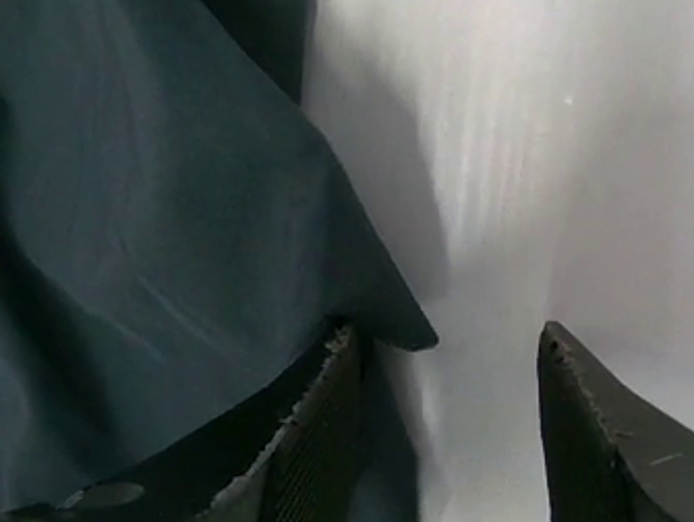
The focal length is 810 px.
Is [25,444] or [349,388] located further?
[25,444]

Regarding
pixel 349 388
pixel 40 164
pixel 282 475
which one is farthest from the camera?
pixel 40 164

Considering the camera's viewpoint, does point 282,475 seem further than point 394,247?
No

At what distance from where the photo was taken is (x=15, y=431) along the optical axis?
0.20 m

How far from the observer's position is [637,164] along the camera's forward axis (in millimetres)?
142

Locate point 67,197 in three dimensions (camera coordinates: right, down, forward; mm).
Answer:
(-60, -14, 185)

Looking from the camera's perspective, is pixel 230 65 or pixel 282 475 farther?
pixel 230 65

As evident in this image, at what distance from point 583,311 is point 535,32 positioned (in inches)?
2.10

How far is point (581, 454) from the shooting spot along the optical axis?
0.342ft

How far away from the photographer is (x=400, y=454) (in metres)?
0.17

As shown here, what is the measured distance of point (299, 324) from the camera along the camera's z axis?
0.517ft

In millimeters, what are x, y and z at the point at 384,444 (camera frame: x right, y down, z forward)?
(8, 38, 167)

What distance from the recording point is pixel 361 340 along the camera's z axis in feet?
0.52

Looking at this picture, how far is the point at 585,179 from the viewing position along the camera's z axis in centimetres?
14.7

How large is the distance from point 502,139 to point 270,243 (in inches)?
1.93

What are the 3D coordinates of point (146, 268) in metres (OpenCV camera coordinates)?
(-0.039, 0.002, 0.167)

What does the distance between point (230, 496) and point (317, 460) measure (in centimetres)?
3.6

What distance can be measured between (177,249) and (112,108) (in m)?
0.03

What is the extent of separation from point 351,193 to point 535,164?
3.6 cm

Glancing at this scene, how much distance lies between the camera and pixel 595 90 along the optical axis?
0.14m

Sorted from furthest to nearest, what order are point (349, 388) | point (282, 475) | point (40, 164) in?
point (40, 164) > point (349, 388) > point (282, 475)

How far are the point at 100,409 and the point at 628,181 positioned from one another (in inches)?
5.06

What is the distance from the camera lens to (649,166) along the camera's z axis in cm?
14.1
